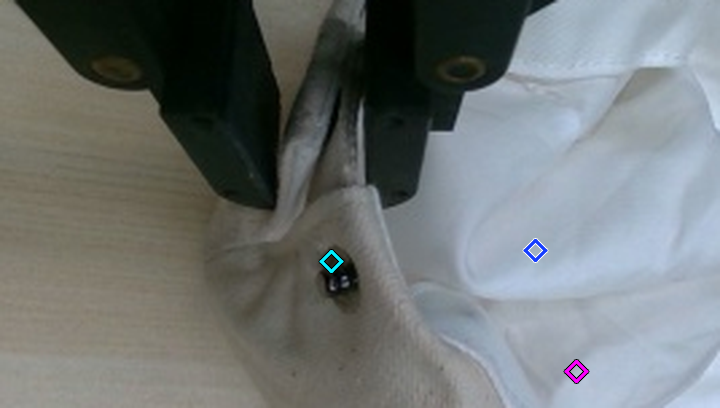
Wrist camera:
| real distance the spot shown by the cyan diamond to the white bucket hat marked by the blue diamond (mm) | 83 |
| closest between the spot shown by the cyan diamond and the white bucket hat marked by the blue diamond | spot shown by the cyan diamond |
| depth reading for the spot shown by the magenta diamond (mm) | 172 |
